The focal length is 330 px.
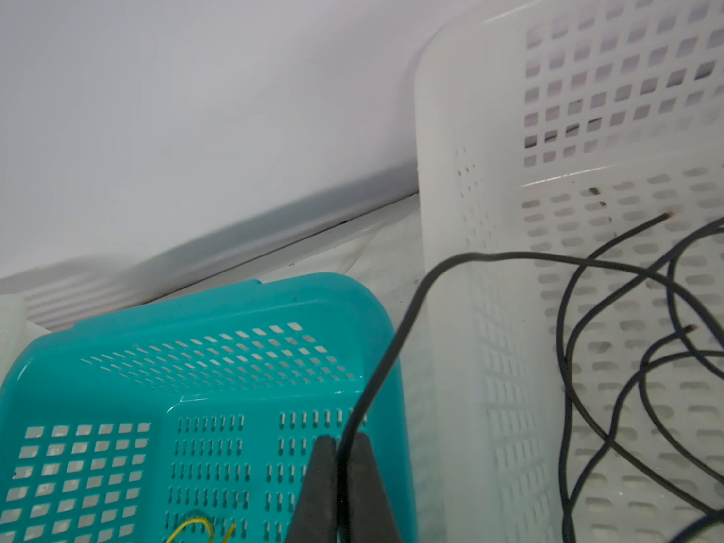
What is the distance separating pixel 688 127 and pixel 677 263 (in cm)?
7.2

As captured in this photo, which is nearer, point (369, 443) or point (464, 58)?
point (369, 443)

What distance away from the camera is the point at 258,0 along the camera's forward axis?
0.136 m

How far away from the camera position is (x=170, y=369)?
208 millimetres

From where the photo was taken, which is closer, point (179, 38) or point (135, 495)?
point (179, 38)

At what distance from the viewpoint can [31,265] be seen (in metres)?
0.263

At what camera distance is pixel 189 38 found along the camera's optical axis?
0.466 ft

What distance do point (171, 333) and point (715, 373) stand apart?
0.856ft

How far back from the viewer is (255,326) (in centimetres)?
15.7

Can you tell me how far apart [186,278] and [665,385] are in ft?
1.180

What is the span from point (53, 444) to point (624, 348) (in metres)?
0.346

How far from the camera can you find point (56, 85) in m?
0.146

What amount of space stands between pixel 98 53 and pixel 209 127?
0.186 ft

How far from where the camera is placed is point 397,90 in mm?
188

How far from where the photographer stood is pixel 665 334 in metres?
0.174

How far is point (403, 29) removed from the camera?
0.160 m

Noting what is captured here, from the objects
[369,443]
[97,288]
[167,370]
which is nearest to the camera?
[369,443]

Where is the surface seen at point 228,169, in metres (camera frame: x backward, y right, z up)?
(-0.214, -0.091, 0.065)

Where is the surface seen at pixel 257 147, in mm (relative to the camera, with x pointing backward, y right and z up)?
(-203, -67, 74)

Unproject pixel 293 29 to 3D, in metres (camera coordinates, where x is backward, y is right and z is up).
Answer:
(-0.148, -0.033, 0.106)

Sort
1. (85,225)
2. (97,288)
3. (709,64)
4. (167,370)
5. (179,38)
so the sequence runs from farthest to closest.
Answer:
(97,288) → (85,225) → (167,370) → (709,64) → (179,38)

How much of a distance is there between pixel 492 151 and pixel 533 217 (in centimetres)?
5.2

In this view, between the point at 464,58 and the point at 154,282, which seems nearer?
the point at 464,58
